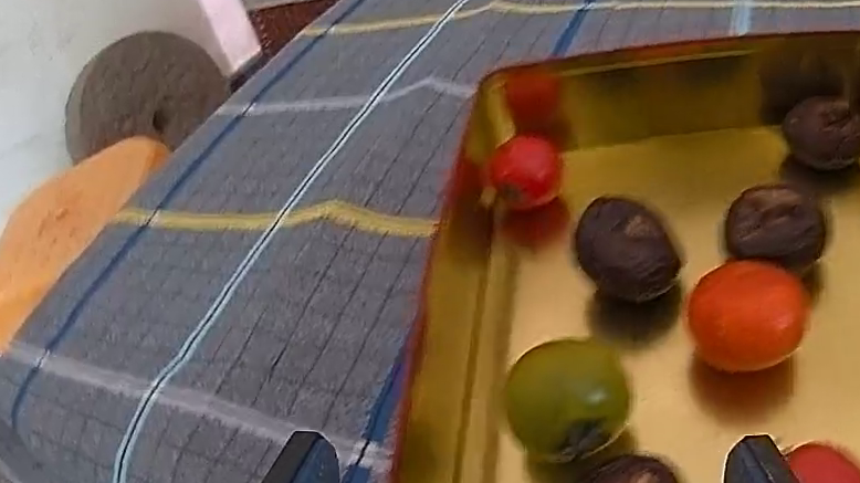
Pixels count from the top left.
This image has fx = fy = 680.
To give the large orange located at (743,310) more sideways clearance from the green tomato located at (565,390), which way should the large orange located at (743,310) be slid in the image, left or right?

Right.

If motion from the large orange located at (743,310)'s position to the small red tomato located at (527,166)'s position continued one more equal step, would it end up to the left or right of the small red tomato located at (527,166)?

Left.

If the small red tomato located at (527,166) and the green tomato located at (565,390) were slid sideways until both sat on one line of sight from the camera, which would block the view of the other, the green tomato located at (565,390) or the small red tomato located at (527,166)?

The green tomato.

Sorting the image centre and the green tomato located at (565,390) by x ascending, which comes first, the centre or the object?

The centre.

